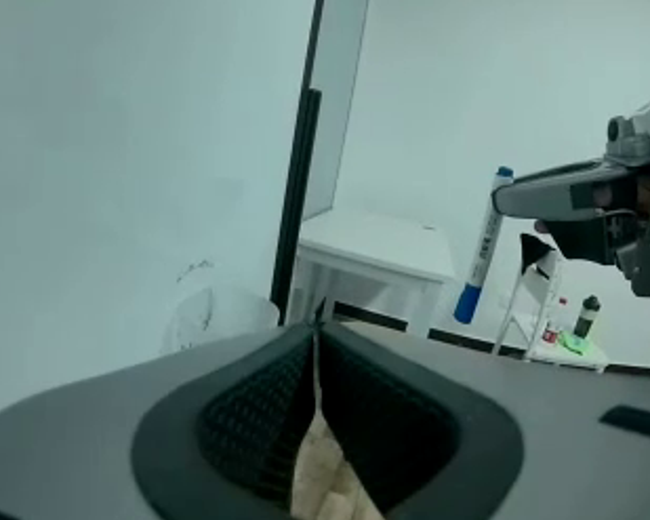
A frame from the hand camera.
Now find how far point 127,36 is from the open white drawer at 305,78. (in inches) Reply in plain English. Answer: The camera can't see the open white drawer from here.
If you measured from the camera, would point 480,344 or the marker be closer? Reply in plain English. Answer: The marker, I think.
